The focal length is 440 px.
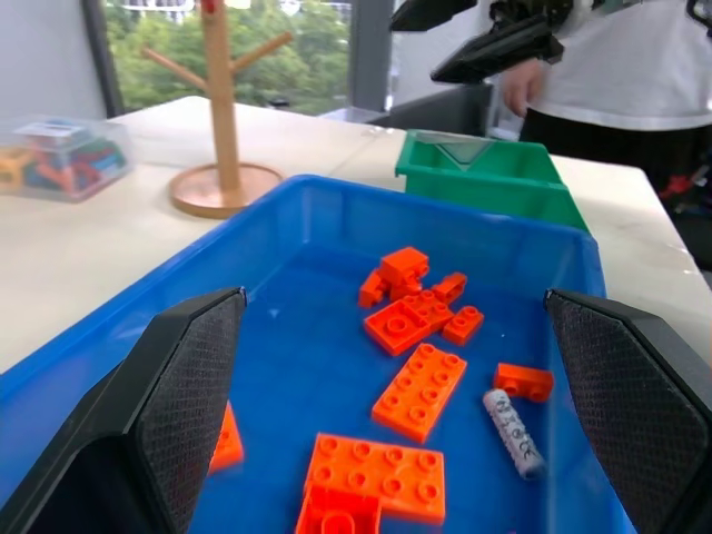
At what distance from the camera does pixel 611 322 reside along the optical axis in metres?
0.077

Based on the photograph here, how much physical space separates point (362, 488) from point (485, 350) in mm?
130

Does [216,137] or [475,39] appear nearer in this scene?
[475,39]

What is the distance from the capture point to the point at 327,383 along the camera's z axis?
0.253 metres

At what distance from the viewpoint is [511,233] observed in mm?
322

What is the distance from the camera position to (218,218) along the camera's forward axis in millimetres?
429

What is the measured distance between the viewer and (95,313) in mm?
206

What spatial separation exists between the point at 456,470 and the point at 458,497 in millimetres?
14

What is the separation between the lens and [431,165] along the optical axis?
0.466m

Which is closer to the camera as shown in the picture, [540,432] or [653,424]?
[653,424]

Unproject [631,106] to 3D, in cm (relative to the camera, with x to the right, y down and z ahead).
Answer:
(54.7, -33.2, 86.7)

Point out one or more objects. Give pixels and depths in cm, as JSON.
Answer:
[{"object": "silver cylinder", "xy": [513, 432], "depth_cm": 21.7}]

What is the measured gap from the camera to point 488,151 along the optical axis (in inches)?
18.09

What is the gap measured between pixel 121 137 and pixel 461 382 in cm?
47.5

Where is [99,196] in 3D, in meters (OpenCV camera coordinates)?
(-0.278, -0.081, 0.467)

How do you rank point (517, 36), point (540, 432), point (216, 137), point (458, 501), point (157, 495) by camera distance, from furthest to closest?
1. point (216, 137)
2. point (517, 36)
3. point (540, 432)
4. point (458, 501)
5. point (157, 495)

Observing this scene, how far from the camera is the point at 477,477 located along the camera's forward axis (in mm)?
209

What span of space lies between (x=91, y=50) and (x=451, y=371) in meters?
0.933
